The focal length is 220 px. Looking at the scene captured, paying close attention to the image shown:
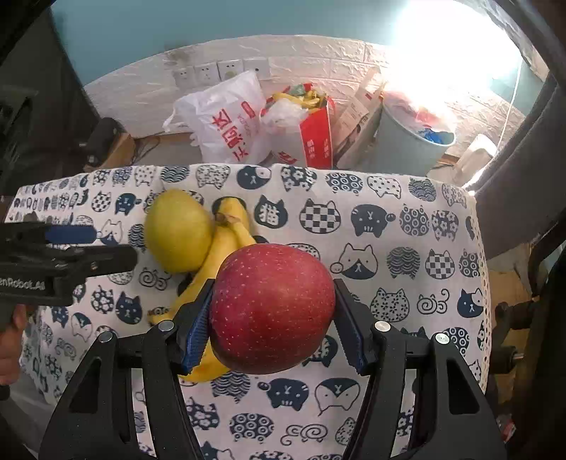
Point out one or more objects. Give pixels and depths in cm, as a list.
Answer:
- cat-print cloth (389, 248): 20.6 cm
- red apple (272, 308): 8.1 cm

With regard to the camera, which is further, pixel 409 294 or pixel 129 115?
pixel 129 115

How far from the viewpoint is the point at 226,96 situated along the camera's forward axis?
1.794 feet

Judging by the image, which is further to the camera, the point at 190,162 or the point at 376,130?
the point at 190,162

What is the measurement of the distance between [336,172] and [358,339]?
0.20 m

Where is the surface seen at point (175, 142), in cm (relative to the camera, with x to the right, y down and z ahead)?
(-43.9, -38.6, 84.9)

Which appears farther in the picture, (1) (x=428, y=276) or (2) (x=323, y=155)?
(2) (x=323, y=155)

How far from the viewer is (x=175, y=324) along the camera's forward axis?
7.6cm

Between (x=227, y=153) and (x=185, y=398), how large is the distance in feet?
2.05

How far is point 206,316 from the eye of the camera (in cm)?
9.0

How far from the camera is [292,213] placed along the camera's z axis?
22.4cm

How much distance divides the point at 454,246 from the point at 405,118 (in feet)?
1.32

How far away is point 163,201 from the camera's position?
181mm

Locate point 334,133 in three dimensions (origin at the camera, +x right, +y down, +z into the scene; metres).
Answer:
(0.199, -0.313, 0.644)

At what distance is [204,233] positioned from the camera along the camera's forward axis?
189mm

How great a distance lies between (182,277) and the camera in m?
0.22

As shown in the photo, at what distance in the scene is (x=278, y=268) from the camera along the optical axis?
0.299ft

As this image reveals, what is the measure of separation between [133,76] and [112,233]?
0.75 m
